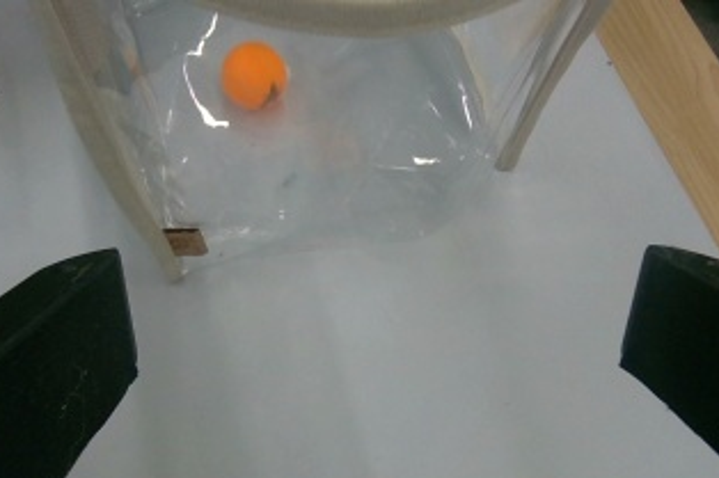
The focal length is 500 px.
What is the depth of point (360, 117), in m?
0.333
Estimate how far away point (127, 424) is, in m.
0.272
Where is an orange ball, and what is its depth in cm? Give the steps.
Pixel: (253, 65)
Opposite edges: (255, 42), (255, 108)
Size in the image = 108 - 42 = 66 px
Actual size: about 4.0 cm
Depth = focal length * actual size / size in the image = 500 * 4.0 / 66 = 30.3 cm
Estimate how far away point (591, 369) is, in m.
0.290
